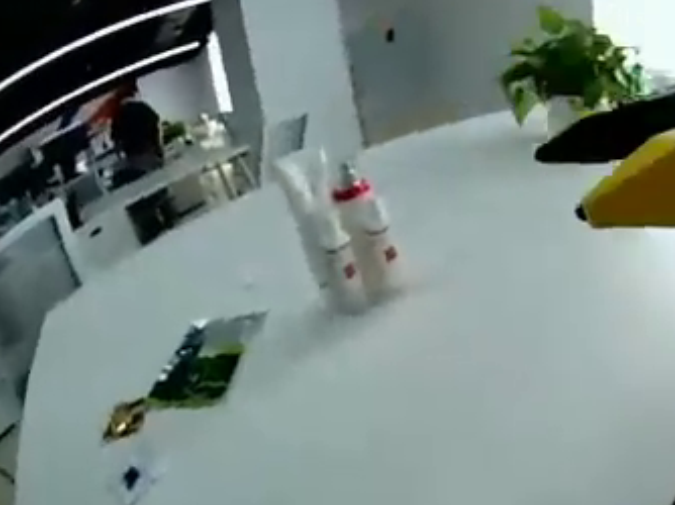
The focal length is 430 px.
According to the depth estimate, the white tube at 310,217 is 45.3 cm from the camera.
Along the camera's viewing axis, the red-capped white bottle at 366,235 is 46.8 cm out.
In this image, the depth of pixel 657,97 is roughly 14.6 cm.
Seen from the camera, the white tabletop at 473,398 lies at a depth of 31.4 cm.
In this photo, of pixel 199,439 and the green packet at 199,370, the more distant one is the green packet at 199,370.
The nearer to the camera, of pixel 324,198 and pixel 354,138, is pixel 324,198.
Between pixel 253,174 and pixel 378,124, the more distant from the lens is pixel 378,124.
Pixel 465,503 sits 23.3 cm from the camera.
